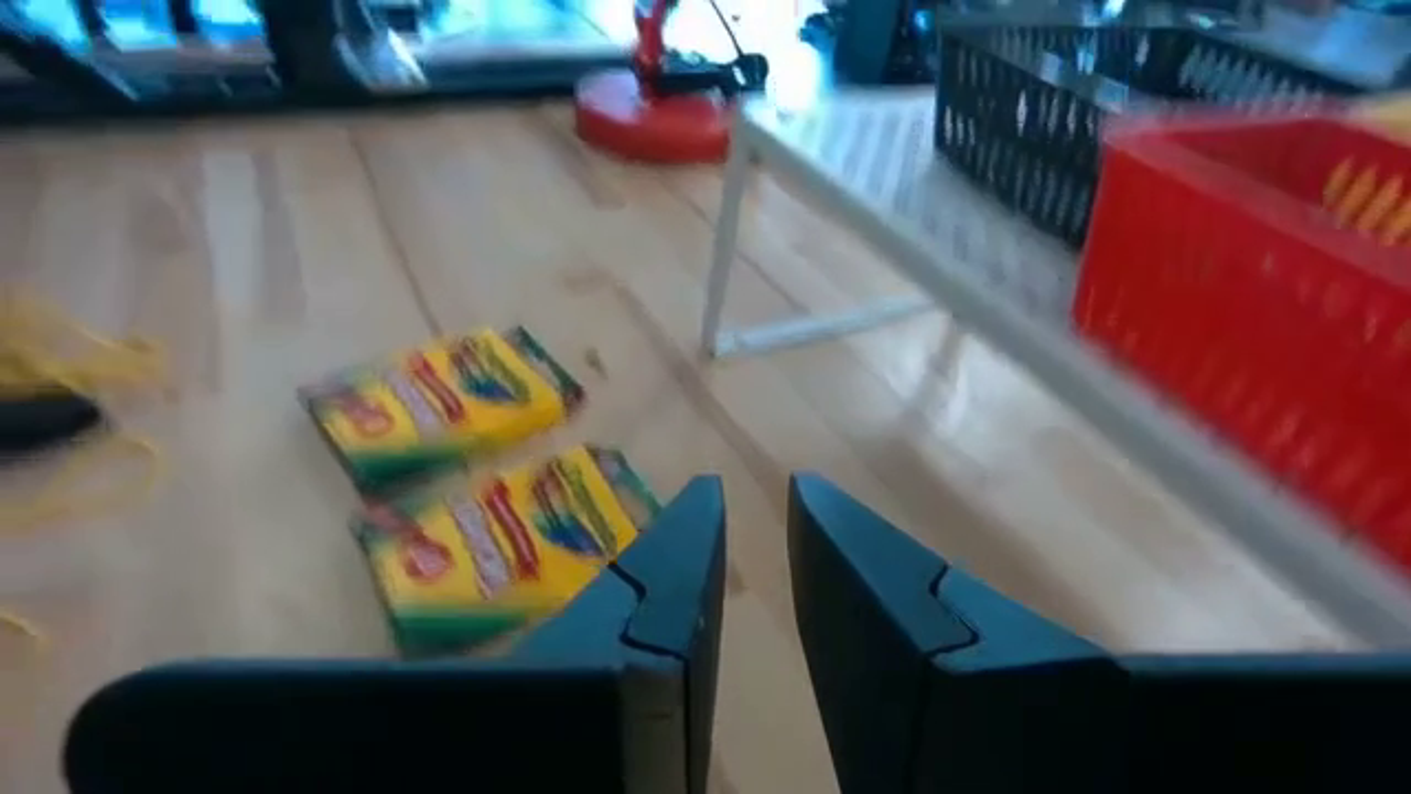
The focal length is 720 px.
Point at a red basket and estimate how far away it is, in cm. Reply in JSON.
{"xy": [1246, 254], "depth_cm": 16.0}
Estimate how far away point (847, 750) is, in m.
0.081
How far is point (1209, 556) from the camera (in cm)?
33.6
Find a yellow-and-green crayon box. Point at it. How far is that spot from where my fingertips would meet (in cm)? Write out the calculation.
Where the fingertips would meet: at (771, 516), depth ~ 10.9 cm
Yellow-and-green crayon box: at (488, 548), depth ~ 27.7 cm
Forward = object depth - fingertip depth = 27.7 - 10.9 = 16.8 cm
Right of the fingertips ~ -9.3 cm
Down from the fingertips ~ 4.1 cm
Straight-line distance = sqrt(forward**2 + right**2 + down**2) = sqrt(16.8**2 + (-9.3)**2 + 4.1**2) = 19.6 cm
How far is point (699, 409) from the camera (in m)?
0.371
